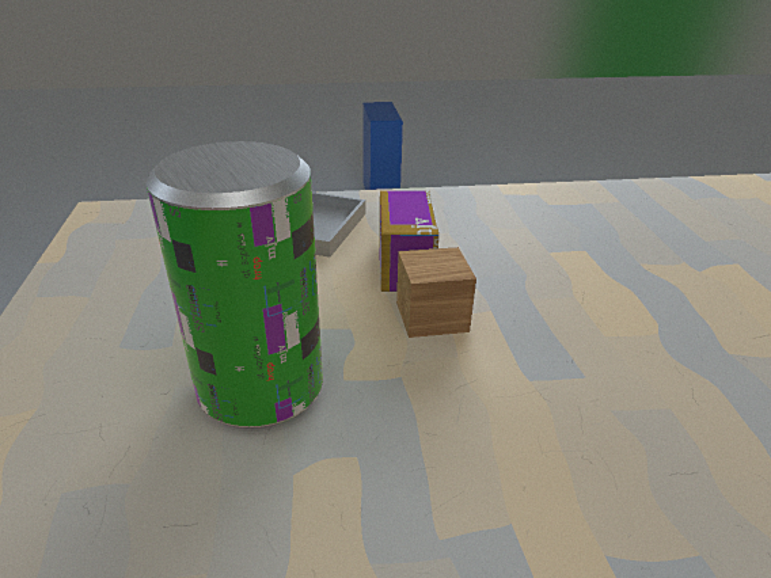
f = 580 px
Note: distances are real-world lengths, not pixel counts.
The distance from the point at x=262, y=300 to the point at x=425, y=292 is 12 centimeters.
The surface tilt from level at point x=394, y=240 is 87 degrees.
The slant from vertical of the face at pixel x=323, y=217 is 90 degrees.
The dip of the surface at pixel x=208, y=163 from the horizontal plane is 0 degrees.
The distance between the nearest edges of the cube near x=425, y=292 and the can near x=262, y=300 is 6 centimeters.
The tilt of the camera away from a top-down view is 58 degrees.
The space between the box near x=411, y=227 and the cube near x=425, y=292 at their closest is 1 centimeter.
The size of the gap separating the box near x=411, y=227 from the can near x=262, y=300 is 8 centimeters.
